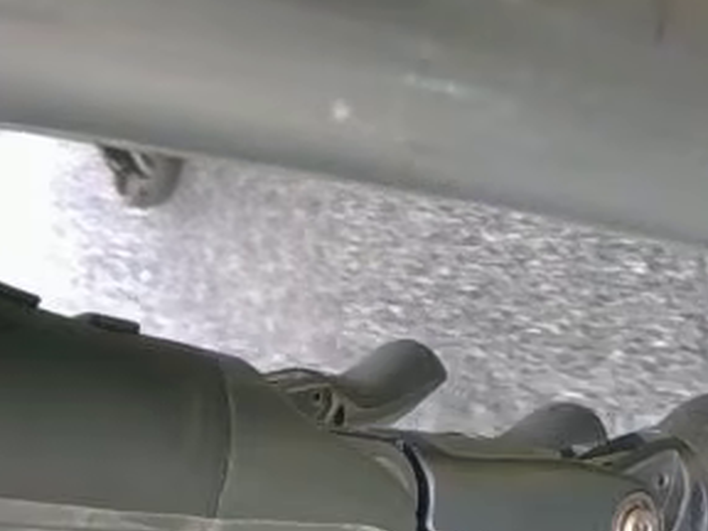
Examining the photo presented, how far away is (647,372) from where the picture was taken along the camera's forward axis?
0.794 metres

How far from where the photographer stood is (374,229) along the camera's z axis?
42.86 inches

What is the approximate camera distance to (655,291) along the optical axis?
0.779m

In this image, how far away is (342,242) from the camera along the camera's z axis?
1139mm

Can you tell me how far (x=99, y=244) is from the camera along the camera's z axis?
5.502 feet

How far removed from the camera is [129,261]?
5.289 ft

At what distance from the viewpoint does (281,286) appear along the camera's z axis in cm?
126.5

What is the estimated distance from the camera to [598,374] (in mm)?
838
